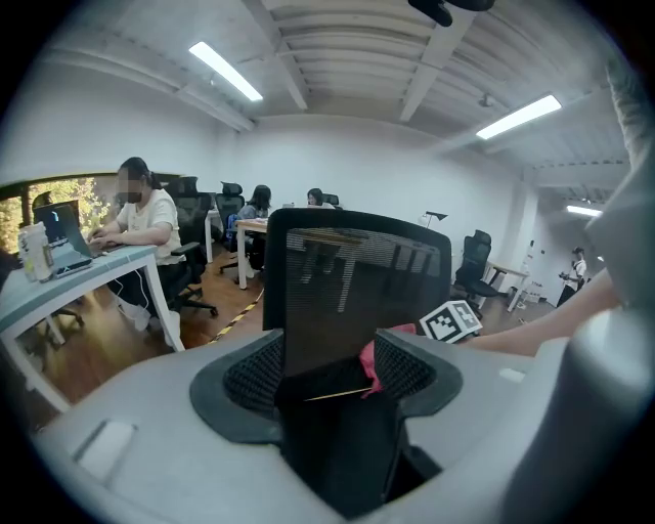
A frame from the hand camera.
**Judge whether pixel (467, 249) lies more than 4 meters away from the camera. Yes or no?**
No

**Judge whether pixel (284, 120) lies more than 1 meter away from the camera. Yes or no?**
Yes

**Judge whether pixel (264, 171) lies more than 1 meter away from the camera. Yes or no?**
Yes

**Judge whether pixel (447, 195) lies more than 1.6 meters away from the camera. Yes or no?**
Yes

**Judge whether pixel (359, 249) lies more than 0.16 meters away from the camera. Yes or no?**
Yes

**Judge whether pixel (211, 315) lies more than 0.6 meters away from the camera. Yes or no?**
Yes

